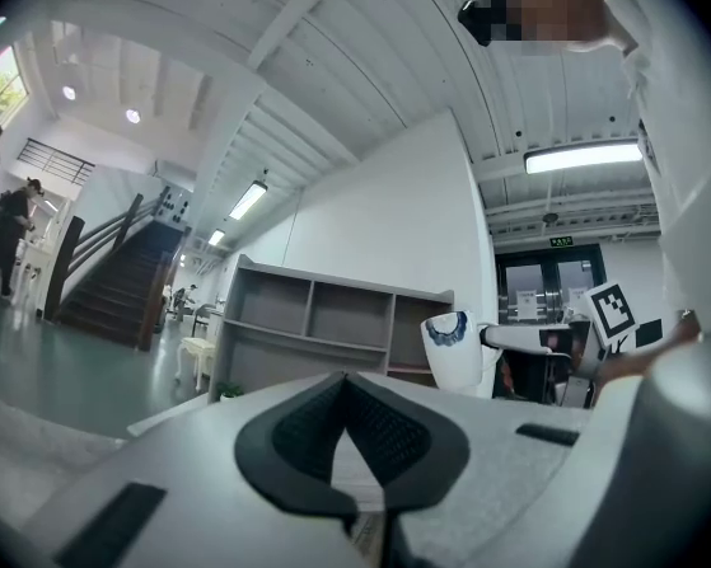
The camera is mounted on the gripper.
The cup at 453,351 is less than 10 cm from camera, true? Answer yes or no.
no

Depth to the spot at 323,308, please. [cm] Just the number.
81.1

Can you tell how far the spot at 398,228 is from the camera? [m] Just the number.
1.220

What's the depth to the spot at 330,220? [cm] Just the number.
179.0

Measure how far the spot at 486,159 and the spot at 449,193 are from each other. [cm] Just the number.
127.9

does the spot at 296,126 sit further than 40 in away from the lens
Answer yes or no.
yes

